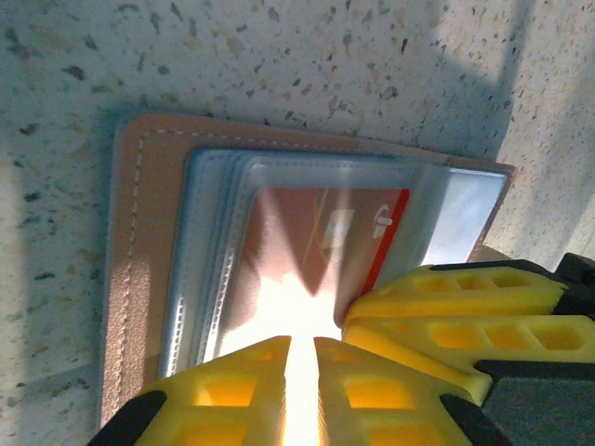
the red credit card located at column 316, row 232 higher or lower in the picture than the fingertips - Higher.
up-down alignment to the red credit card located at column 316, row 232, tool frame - Up by 3 centimetres.
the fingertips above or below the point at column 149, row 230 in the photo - Below.
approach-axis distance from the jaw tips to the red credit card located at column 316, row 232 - 1 centimetre.
